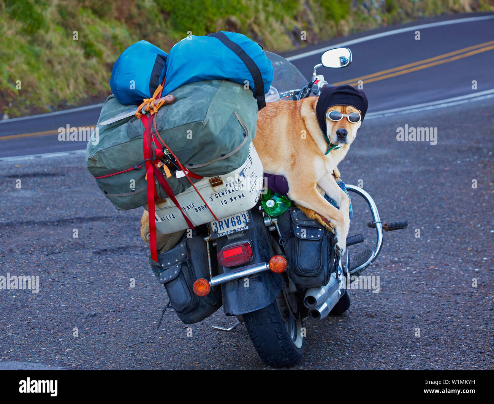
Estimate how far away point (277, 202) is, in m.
3.496
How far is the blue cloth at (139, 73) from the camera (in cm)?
290.0
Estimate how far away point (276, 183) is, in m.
3.523
